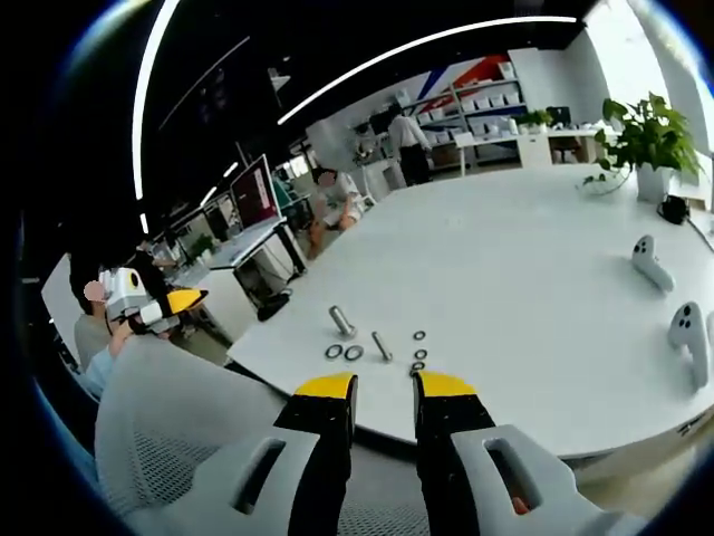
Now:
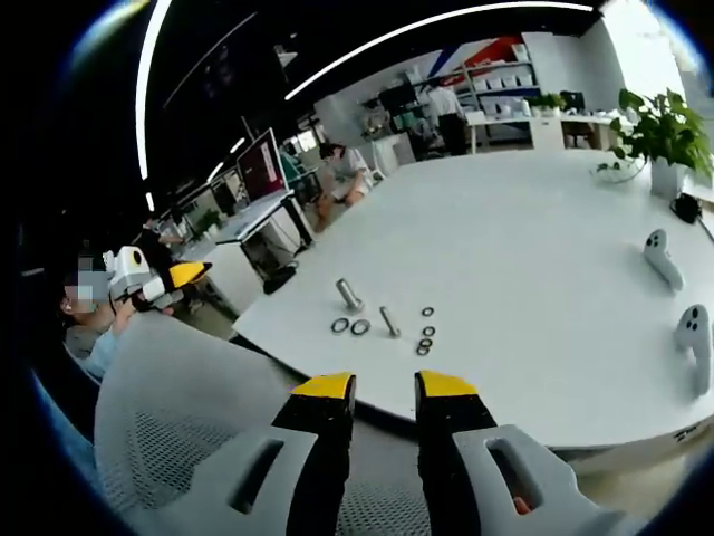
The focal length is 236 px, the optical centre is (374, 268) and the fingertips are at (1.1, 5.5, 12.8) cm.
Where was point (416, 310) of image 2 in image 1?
[408, 335]
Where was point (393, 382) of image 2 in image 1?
[387, 405]
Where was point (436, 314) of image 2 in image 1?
[428, 337]
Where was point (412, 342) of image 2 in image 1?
[404, 366]
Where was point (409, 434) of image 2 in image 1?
[407, 456]
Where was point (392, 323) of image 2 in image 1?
[384, 347]
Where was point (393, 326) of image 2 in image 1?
[385, 351]
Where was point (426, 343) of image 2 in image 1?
[418, 365]
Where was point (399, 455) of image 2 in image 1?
[397, 475]
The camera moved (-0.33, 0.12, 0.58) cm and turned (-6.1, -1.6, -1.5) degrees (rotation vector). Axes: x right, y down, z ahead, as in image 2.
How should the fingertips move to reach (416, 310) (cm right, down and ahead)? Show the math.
Match in image 1: (408, 335)
Lens distortion: small
Corrected for the turn = (408, 335) rotated by (6.1, 1.6, 1.5) degrees = (412, 310)
Shift in x = 412 − 416 = -4 px, too small to triangulate
Depth by eye ≈ 36.9 cm
Right of the camera ≈ 6.7 cm
Down from the camera ≈ 6.9 cm
From the fingertips = (right, down, depth) − fingertips = (6.7, 6.9, 36.9) − (1.1, 5.5, 12.8) = (5.6, 1.4, 24.1) cm
Would closing now pinch that exact spot? no
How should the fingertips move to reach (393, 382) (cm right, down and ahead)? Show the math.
Match in image 1: (387, 405)
Lens distortion: too large to triangulate
Depth by eye ≈ 27.9 cm
Right of the camera ≈ 2.4 cm
Down from the camera ≈ 14.8 cm
From the fingertips = (right, down, depth) − fingertips = (2.4, 14.8, 27.9) − (1.1, 5.5, 12.8) = (1.3, 9.3, 15.1) cm
Would closing now pinch that exact spot? no
